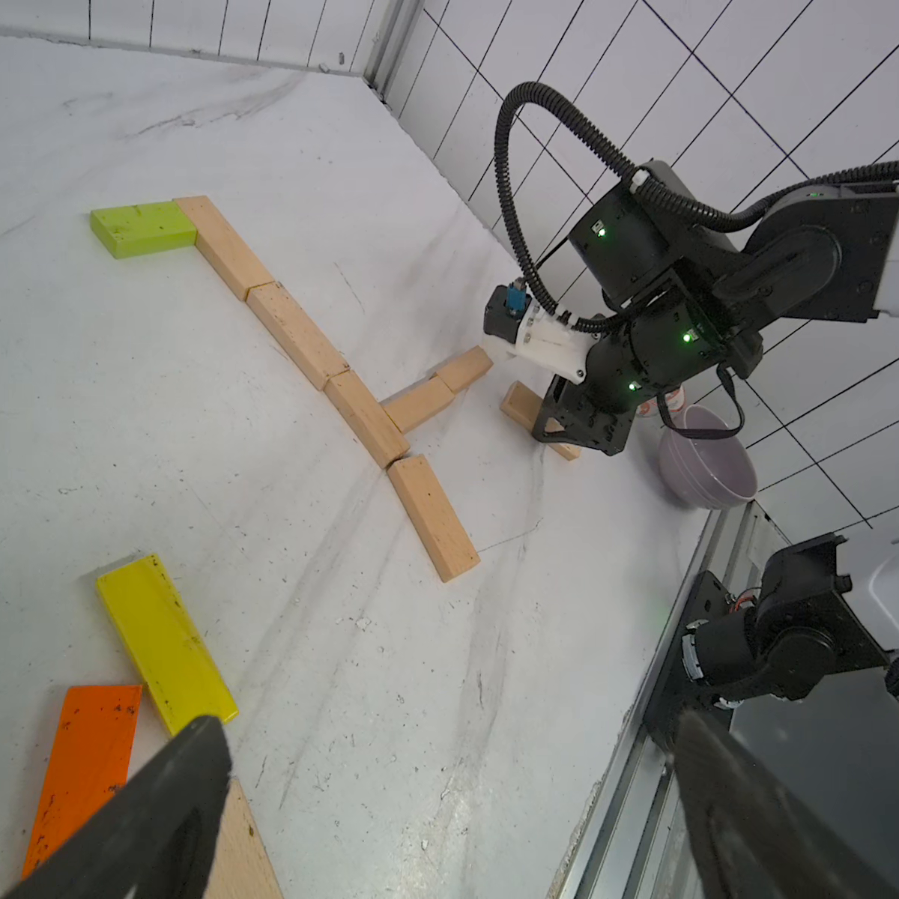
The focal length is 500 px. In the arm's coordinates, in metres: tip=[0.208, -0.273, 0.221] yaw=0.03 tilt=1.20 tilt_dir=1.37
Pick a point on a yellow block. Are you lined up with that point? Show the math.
Yellow block: pixel (164, 637)
Going straight down, the gripper lands at: (217, 818)
Error right in the picture ≈ -0.045 m
Error up in the picture ≈ 0.065 m
Picture right, in the arm's axes = (cos(yaw), sin(yaw)) = (cos(0.03), sin(0.03)) = (1.000, 0.030)
Picture up, in the arm's axes = (-sin(yaw), cos(yaw)) = (-0.030, 1.000)
Move = error right × picture right + error up × picture up = -0.045 × (1.000, 0.030) + 0.065 × (-0.030, 1.000) = (-0.047, 0.064) m
Target = tip + move = (0.208, -0.273) + (-0.047, 0.064) = (0.161, -0.209) m
Length of the move = √((-0.047)² + 0.064²) = 0.079 m
Lined up (within 0.02 m)? 0.079 ≥ 0.02, so no
